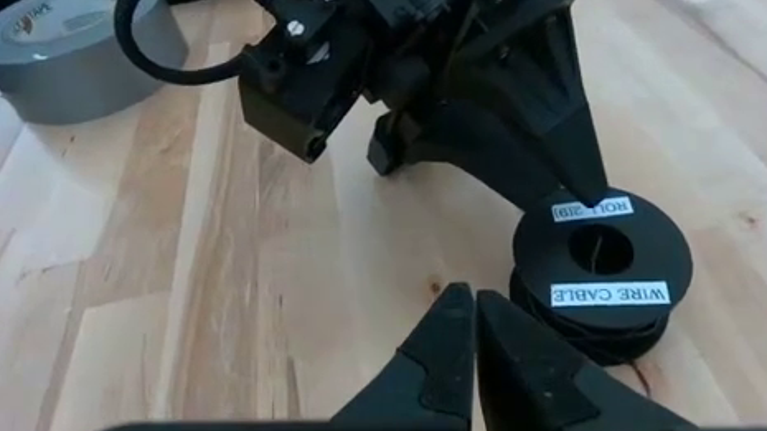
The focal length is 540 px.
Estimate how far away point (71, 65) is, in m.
0.35
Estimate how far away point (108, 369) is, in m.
0.24
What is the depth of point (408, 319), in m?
0.24
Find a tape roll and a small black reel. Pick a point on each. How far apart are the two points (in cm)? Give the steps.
Tape roll: pixel (43, 48), depth: about 35.0 cm
Small black reel: pixel (604, 263), depth: about 21.2 cm
Gap across the image: about 34.9 cm
Depth gap = 35.0 - 21.2 = 13.8 cm
Straight-line distance = sqrt(gap across the image^2 + depth gap^2) = sqrt(34.9^2 + 13.8^2) = 37.5 cm
